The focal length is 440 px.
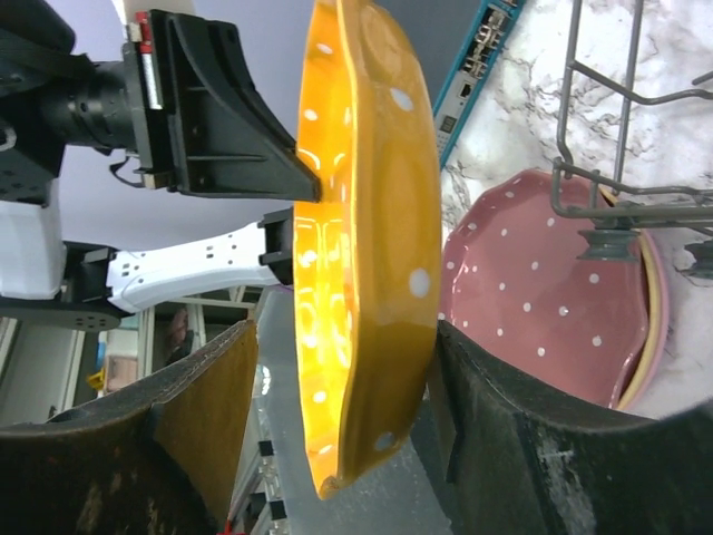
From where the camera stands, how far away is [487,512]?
0.278ft

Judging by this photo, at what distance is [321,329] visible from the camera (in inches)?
9.82

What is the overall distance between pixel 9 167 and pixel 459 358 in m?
0.333

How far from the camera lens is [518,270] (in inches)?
13.18

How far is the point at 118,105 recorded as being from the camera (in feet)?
0.856

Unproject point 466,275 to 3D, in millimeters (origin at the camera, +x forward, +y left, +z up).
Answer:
(389, -94, -5)

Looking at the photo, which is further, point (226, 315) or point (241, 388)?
point (226, 315)

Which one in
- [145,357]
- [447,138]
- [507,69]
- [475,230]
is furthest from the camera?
[145,357]

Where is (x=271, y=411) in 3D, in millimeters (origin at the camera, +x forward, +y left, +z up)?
(864, 176, -280)

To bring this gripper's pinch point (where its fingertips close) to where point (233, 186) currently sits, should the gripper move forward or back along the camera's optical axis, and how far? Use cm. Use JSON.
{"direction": "forward", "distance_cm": 12.0}

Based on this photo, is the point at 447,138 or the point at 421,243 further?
the point at 447,138

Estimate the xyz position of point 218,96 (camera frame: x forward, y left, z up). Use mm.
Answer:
(243, 79, 98)

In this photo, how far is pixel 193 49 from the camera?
0.777 ft

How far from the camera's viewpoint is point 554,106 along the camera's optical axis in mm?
360

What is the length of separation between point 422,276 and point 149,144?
0.707 feet

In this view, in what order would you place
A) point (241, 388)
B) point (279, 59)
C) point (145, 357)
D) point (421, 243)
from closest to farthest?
point (421, 243)
point (241, 388)
point (279, 59)
point (145, 357)

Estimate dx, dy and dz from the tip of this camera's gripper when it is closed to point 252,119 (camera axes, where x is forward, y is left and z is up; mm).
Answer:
(103, 57, 107)

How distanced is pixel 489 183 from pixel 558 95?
3.70 inches

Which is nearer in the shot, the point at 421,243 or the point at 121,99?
the point at 421,243

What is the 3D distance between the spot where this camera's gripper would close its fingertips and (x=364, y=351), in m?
0.051

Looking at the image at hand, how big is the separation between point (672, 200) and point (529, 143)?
0.437 ft

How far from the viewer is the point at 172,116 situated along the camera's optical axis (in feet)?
0.823

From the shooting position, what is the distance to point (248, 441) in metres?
0.915

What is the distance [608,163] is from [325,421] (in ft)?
0.880

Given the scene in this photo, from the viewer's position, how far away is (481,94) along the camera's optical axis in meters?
0.437

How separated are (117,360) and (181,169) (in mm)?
2318

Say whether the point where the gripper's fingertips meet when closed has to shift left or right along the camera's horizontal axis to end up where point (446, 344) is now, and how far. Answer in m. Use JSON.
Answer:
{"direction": "right", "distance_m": 0.030}
